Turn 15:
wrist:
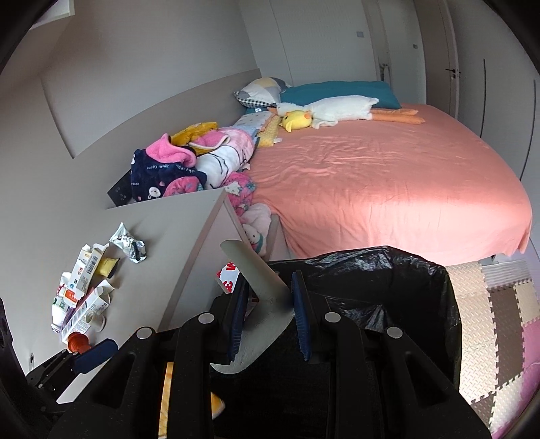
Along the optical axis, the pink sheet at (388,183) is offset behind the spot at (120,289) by 451 mm.
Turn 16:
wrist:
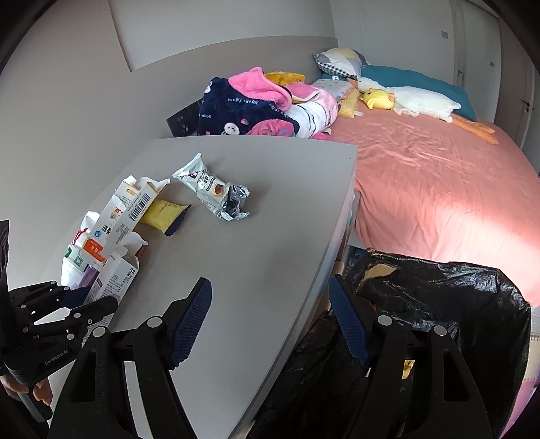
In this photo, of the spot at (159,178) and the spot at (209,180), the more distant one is the spot at (159,178).
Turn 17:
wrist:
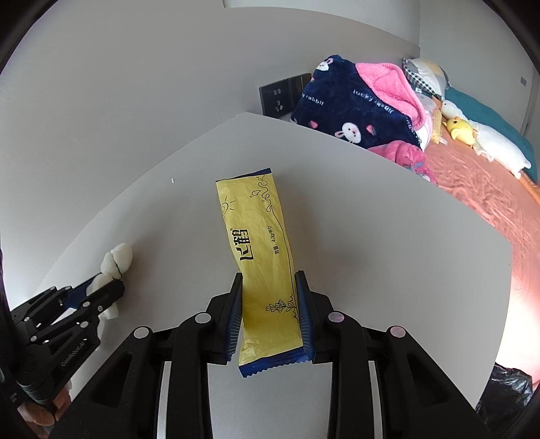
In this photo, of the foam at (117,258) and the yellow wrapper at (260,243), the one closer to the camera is the yellow wrapper.
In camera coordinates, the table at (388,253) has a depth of 153 mm.
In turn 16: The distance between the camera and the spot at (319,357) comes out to 213 mm.
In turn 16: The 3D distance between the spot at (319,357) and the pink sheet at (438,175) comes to 786 mm.
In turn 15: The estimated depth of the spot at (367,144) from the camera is 956 mm.
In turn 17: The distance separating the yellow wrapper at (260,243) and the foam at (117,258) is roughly 146 mm.
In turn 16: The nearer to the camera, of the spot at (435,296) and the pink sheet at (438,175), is the spot at (435,296).
